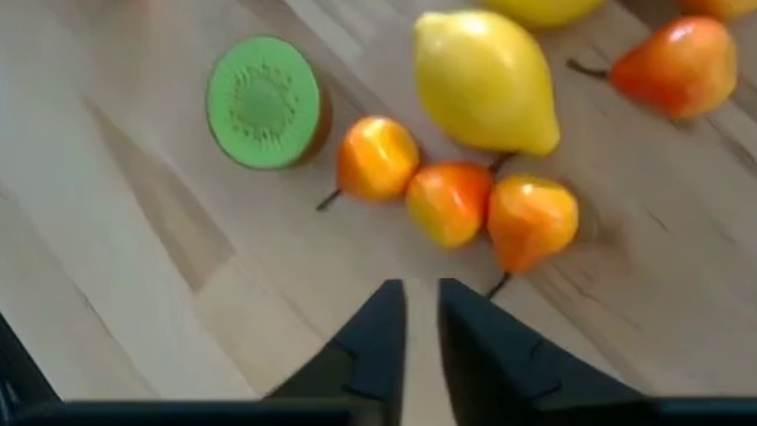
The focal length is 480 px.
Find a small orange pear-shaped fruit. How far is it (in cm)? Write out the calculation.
Position in the image: (531, 204)
Opposite edges: (488, 224), (577, 224)
Size in pixels = 577 - 488 = 89 px
Actual size ≈ 3.0 cm
Depth = focal length · actual size / size in pixels = 480 · 3.0 / 89 = 16.2 cm
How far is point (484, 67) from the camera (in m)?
0.154
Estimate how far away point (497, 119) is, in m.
0.159
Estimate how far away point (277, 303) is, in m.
0.215
